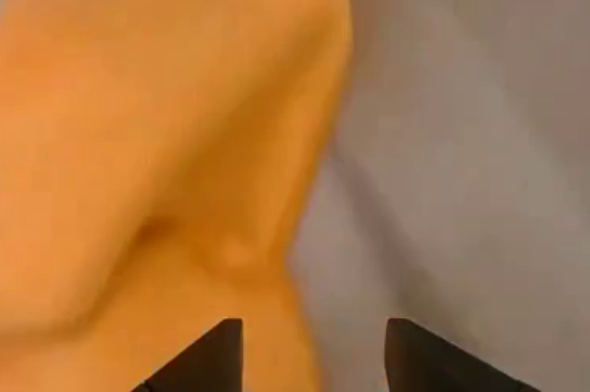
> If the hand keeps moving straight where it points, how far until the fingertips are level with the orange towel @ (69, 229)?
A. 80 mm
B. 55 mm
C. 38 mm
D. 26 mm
B.
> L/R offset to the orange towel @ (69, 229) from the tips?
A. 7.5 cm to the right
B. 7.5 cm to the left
B.
